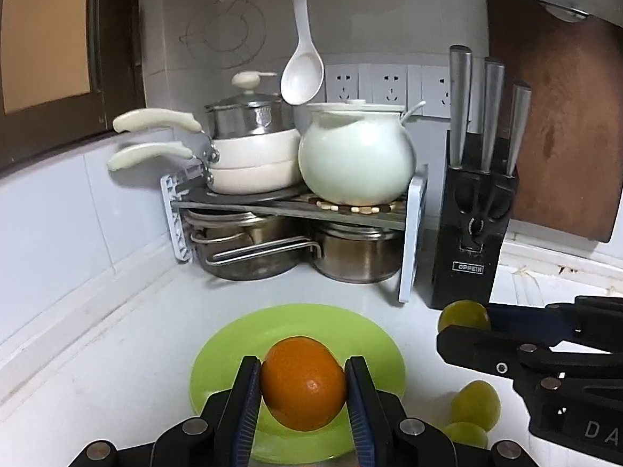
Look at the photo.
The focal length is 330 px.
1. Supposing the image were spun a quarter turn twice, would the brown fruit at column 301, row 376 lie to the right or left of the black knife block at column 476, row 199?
right
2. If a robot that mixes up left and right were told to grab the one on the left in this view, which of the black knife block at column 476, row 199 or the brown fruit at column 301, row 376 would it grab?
the black knife block
